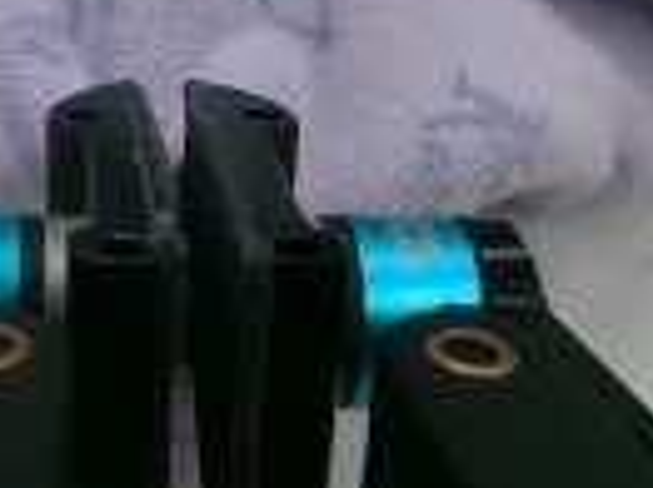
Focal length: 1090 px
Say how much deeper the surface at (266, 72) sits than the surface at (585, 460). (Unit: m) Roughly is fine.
0.05 metres.

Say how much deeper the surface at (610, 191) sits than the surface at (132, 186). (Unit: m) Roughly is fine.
0.04 metres.

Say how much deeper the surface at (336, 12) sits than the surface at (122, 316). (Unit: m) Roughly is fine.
0.05 metres.

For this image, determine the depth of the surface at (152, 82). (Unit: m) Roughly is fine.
Its depth is about 0.12 metres.

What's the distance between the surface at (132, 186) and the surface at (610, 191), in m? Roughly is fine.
Approximately 0.06 metres.

